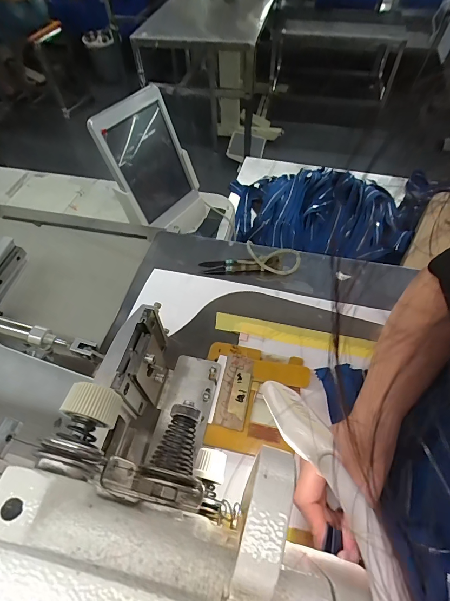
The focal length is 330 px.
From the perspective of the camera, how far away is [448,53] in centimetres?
136.4

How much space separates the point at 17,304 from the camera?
42.5 centimetres

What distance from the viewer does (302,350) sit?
1.287ft

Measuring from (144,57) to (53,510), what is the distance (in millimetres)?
1921

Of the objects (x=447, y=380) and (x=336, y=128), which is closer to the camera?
(x=447, y=380)

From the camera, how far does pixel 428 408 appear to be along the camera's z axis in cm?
34.3

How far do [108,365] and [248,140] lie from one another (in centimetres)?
217.3

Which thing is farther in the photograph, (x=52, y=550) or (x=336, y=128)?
(x=336, y=128)

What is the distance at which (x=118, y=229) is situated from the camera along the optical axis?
53.8 centimetres

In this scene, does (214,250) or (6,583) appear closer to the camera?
(6,583)

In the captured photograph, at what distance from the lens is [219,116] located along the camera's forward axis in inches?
92.37

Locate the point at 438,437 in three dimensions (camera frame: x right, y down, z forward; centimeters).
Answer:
(20.9, 13.3, 32.0)

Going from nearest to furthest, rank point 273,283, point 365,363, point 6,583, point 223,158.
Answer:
point 6,583
point 365,363
point 273,283
point 223,158

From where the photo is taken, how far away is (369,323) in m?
0.410

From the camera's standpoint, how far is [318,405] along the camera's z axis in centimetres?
35.6

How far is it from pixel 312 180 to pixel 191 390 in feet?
2.294

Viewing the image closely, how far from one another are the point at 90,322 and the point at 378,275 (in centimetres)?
39.7

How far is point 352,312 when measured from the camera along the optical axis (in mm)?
421

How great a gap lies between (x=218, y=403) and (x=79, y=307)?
23.5 centimetres

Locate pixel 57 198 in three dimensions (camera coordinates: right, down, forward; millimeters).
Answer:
(-395, -240, 772)

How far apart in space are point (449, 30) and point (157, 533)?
184.4cm

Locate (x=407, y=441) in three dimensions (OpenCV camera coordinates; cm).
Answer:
(17.9, 13.8, 32.2)

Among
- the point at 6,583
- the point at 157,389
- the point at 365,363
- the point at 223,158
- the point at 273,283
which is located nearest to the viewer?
the point at 6,583
